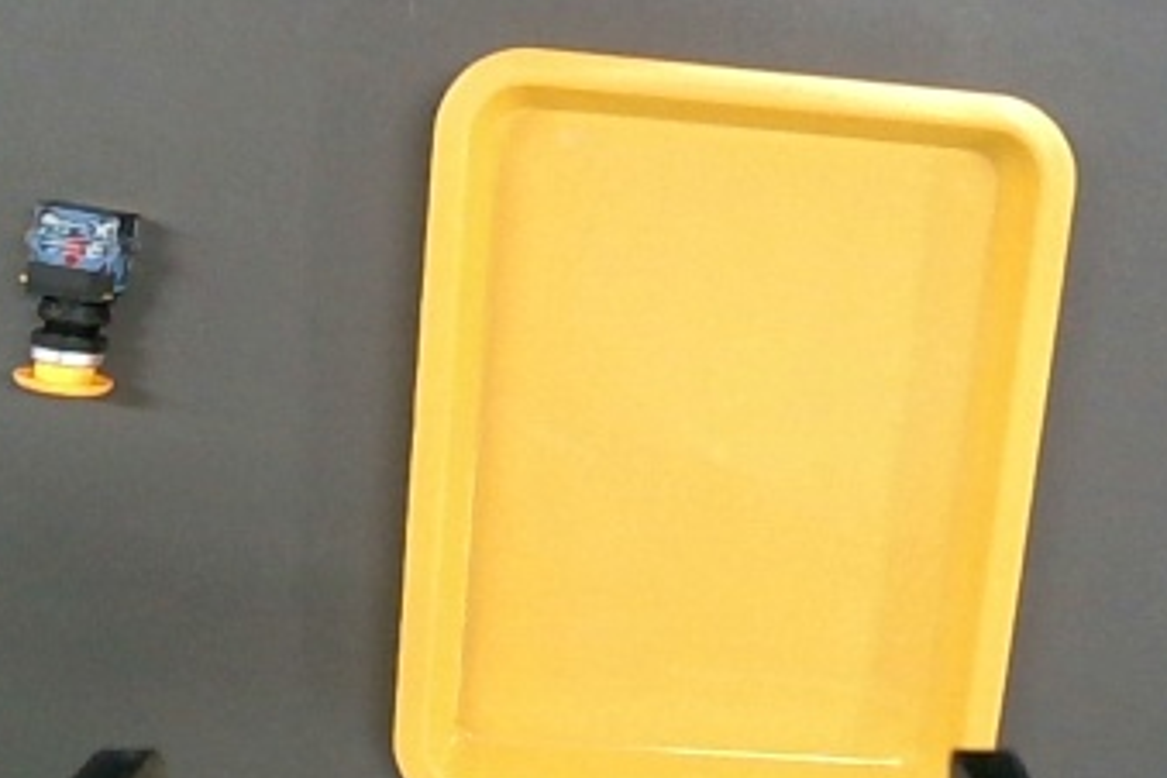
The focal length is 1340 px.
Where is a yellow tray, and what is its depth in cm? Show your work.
Pixel: (734, 325)
Endpoints: (416, 425), (1030, 486)
Apparent size = √((1030 - 416)² + (486 - 425)²) = 617 px
True size ≈ 26.3 cm
Depth = focal length × true size / apparent size = 1340 × 26.3 / 617 = 57.1 cm
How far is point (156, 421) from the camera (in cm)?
58.3
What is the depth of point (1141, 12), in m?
0.571
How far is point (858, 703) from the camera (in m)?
0.614
